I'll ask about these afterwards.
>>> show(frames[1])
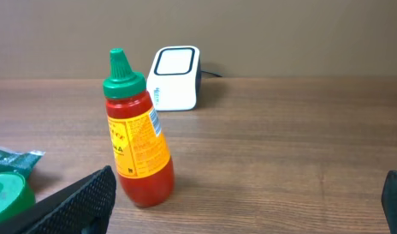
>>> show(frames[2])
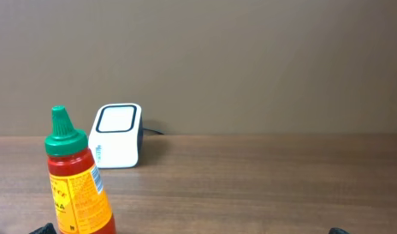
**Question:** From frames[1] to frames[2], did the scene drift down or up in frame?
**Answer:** down

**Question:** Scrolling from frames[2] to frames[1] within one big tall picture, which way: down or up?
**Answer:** down

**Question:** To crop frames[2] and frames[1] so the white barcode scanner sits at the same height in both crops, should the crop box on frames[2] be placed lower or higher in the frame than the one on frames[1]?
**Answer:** lower

